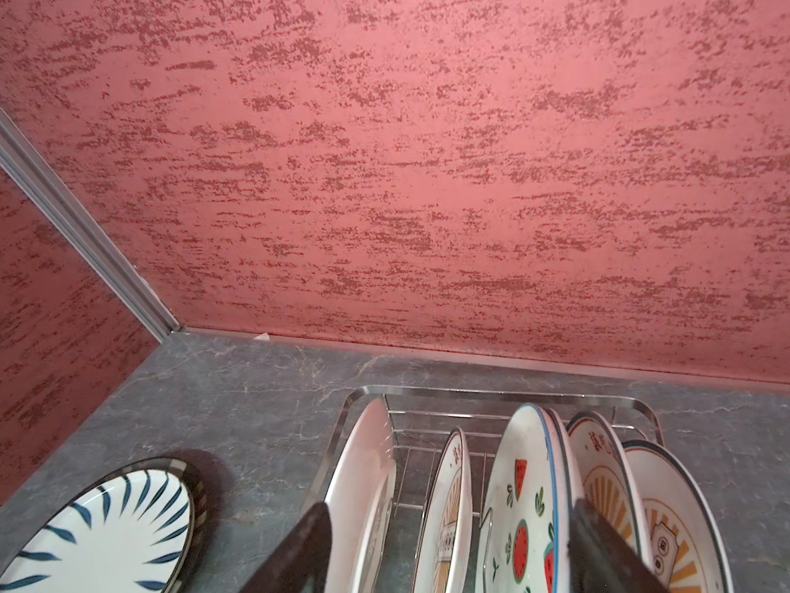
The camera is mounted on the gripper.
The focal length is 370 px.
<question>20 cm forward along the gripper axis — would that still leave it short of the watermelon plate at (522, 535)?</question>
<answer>no</answer>
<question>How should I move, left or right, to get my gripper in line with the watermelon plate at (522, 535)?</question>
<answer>Confirmed: right.</answer>
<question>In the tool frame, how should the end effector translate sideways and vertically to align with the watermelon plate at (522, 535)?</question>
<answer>Go 6.2 cm right and 17.9 cm down.</answer>
